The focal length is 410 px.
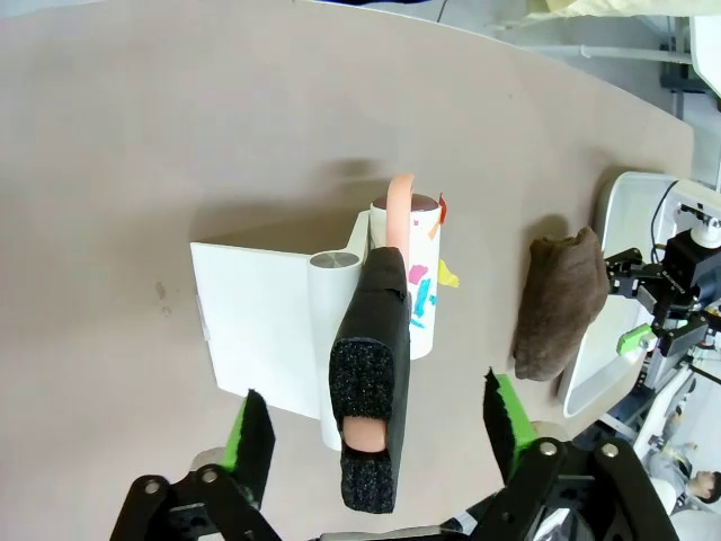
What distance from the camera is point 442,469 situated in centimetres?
45.6

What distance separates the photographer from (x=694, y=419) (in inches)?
104.05

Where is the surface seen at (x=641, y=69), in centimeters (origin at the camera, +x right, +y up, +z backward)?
(195.0, 158.8, -213.0)

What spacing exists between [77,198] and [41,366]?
107mm

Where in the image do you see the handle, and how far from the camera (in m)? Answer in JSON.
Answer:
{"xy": [364, 435], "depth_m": 0.120}

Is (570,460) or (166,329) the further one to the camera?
(166,329)

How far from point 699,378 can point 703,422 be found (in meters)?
0.413

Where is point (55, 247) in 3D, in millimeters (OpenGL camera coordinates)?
(-173, 25, -178)

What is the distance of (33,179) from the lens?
158mm

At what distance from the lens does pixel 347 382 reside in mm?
116

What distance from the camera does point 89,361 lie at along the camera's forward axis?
20.9 cm

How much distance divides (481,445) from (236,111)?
0.466 meters

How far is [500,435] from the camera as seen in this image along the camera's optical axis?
0.398 ft

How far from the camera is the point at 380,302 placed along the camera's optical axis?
13.4 cm

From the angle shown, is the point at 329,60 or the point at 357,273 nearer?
the point at 357,273

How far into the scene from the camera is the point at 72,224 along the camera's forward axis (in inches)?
7.07

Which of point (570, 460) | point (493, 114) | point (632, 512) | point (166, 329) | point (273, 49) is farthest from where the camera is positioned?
point (493, 114)

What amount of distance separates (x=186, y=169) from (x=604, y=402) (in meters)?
0.843
